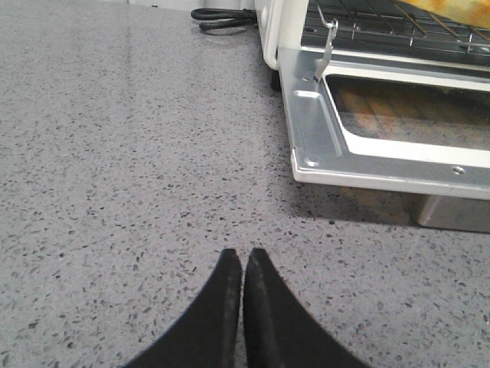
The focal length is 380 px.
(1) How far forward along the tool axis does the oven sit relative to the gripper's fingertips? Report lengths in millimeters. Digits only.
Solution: 215
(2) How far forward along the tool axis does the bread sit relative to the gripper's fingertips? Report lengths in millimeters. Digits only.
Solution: 200
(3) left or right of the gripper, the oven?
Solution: right
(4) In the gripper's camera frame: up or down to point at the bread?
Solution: up
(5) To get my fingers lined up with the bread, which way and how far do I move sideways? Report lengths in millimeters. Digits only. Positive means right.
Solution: +165
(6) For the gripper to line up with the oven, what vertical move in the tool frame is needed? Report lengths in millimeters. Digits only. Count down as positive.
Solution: -32
